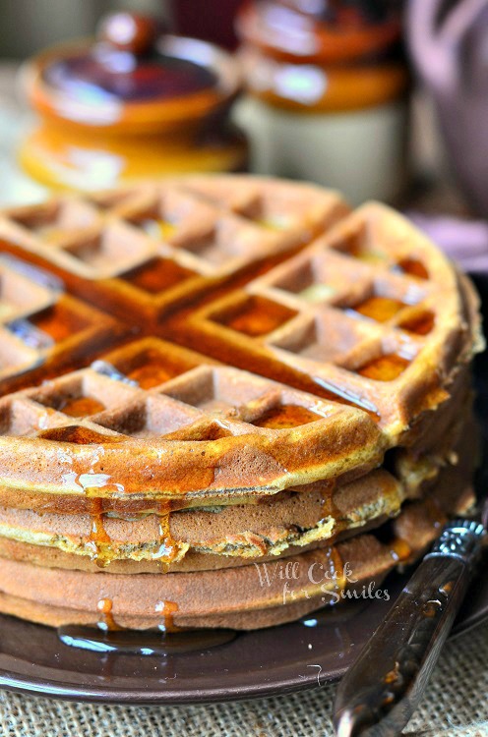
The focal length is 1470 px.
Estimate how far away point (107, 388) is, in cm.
47.3
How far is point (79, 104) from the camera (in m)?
0.622
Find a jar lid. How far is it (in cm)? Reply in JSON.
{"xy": [132, 78], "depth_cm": 62.7}
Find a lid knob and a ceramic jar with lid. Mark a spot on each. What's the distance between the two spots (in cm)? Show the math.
Lid knob: pixel (130, 32), depth: about 62.4 cm
Ceramic jar with lid: pixel (132, 107), depth: about 61.4 cm
Difference in the image plane: about 3.3 cm
Depth difference = 62.4 - 61.4 = 1.0 cm
Total distance = sqrt(difference in the image plane^2 + depth difference^2) = sqrt(3.3^2 + 1.0^2) = 3.4 cm
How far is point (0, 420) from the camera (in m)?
0.459
